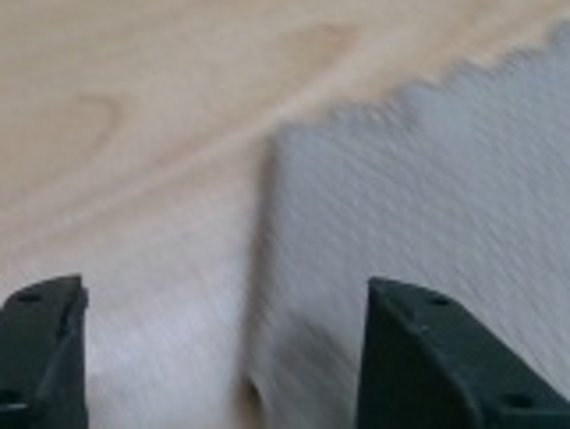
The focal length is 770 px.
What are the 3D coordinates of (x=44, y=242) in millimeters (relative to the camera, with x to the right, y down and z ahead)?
(-39, 4, 120)

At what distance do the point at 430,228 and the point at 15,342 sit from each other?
80 mm

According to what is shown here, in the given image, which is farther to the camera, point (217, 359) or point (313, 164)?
point (313, 164)

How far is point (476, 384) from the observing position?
76 mm

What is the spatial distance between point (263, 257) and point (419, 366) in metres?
0.048

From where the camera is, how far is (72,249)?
12.1cm

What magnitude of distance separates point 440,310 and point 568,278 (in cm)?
5.4

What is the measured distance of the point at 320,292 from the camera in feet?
0.413

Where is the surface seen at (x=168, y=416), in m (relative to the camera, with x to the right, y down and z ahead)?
(-0.017, 0.029, 0.109)

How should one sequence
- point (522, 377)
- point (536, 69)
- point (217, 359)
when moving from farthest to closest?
point (536, 69) > point (217, 359) > point (522, 377)

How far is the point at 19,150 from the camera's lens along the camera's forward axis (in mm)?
129

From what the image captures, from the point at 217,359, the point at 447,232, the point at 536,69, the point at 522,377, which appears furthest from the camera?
the point at 536,69

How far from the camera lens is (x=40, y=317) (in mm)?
83

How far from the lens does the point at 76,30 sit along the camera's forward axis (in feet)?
0.483

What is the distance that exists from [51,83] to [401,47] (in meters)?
0.069

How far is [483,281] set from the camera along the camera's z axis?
5.26 inches

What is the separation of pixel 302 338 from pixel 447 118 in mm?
55

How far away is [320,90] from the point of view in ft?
0.493

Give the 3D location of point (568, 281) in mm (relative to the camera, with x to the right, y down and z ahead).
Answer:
(46, 12, 137)

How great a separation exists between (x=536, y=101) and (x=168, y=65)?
70 millimetres

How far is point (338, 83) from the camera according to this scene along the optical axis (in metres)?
0.152

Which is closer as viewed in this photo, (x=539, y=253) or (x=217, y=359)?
(x=217, y=359)
